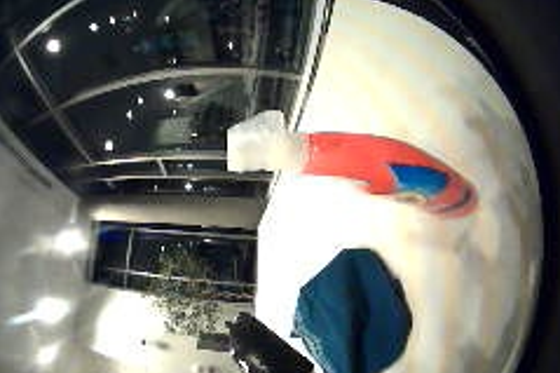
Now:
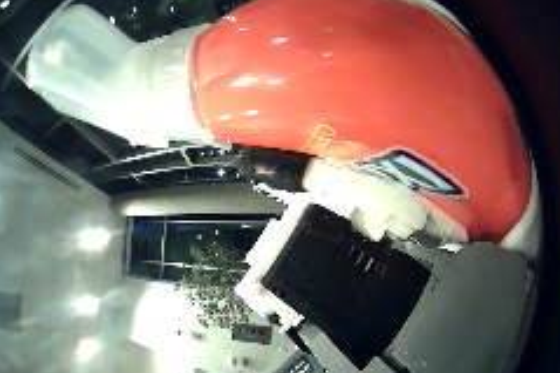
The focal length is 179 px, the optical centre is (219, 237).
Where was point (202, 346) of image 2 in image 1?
[167, 355]
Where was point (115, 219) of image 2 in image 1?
[83, 222]
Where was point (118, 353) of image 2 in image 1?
[80, 363]
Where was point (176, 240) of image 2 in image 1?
[141, 249]
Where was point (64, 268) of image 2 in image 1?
[29, 268]
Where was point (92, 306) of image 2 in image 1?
[55, 311]
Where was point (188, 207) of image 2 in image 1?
[156, 217]
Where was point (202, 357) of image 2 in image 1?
[166, 367]
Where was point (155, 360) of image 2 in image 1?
[118, 371]
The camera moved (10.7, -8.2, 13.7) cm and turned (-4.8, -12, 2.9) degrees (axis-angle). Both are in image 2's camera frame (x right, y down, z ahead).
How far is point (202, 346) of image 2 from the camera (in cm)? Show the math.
In image 1: (167, 355)
Lens distortion: too large to triangulate
Depth ≈ 321.9 cm
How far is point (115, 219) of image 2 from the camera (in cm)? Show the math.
In image 1: (83, 222)
Lens distortion: too large to triangulate
Depth ≈ 383.8 cm
